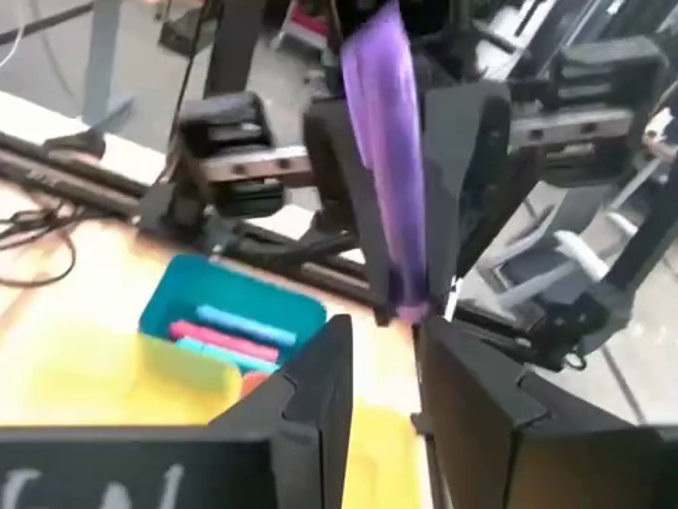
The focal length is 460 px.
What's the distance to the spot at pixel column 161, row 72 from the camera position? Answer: about 286.6 centimeters
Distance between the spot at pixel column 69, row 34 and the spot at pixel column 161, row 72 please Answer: about 51.6 centimeters
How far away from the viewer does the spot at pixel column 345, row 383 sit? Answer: about 8.2 centimeters
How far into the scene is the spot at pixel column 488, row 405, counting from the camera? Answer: about 6.6 centimeters
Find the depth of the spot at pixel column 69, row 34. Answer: about 265.9 centimeters
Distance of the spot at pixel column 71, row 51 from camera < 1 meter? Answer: no
